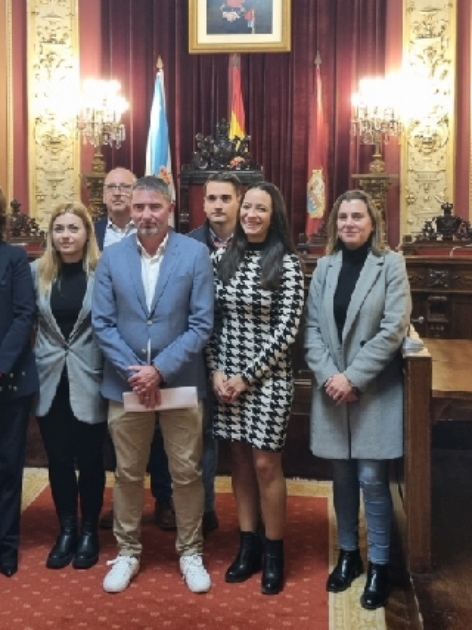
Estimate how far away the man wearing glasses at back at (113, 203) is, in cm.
413.3
